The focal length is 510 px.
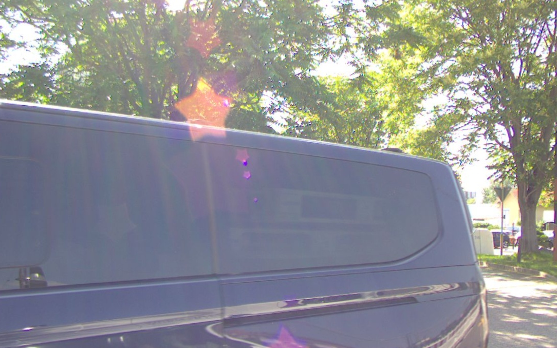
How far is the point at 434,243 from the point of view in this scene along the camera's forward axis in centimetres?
303

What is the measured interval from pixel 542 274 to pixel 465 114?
7446mm

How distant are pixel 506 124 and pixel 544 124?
121cm

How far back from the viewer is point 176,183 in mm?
1966

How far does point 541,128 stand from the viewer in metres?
18.3

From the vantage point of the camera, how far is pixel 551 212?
54.2ft

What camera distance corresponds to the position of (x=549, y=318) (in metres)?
8.22

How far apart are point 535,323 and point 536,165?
11.0 m

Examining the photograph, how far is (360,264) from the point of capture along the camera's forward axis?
2.33 meters

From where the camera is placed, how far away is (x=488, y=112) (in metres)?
17.3

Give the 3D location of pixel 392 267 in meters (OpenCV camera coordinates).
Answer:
(0.53, 0.42, 2.33)

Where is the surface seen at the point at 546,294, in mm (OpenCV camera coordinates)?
(5579, 2447, 10516)

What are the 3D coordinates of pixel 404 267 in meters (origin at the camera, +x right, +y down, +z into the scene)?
(0.60, 0.43, 2.40)

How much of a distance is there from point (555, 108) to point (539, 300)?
24.3ft

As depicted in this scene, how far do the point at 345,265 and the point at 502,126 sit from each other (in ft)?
59.7

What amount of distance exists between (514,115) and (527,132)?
310 cm

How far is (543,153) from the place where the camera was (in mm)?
18804

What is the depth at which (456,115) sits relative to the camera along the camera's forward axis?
59.5 ft
